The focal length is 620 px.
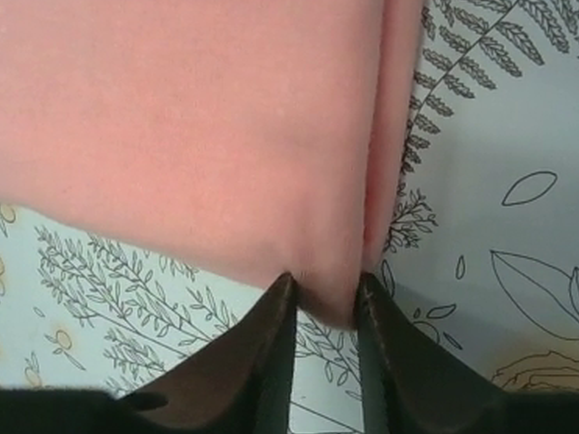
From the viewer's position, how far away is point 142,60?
148 mm

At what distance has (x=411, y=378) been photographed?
3.27 inches

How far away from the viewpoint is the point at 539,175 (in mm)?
119

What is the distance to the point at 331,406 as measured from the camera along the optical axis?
0.562ft

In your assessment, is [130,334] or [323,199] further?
[130,334]

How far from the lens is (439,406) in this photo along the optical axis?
0.071 m

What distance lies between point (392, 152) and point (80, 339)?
0.498 feet

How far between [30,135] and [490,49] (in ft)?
0.414

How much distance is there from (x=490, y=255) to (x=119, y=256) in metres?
0.121

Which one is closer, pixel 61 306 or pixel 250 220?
pixel 250 220

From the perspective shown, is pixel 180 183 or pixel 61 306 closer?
pixel 180 183

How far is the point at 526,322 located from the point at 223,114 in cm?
8.2

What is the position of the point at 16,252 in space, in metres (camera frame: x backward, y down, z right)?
(-0.235, 0.013, -0.102)

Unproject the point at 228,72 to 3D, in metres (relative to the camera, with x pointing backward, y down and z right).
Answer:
(-0.137, -0.032, -0.013)

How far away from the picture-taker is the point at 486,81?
119 millimetres

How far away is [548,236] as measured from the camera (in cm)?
12.2

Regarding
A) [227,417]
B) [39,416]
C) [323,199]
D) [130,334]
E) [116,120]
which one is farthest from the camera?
[130,334]

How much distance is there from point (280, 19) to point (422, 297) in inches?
2.77

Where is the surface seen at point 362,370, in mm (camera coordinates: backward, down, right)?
(-143, 36, 17)

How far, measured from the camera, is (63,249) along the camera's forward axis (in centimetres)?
21.8

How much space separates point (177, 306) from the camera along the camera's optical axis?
0.636 ft

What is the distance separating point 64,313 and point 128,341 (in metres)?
0.033

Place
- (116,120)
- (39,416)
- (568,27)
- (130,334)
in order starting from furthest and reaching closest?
(130,334)
(116,120)
(568,27)
(39,416)
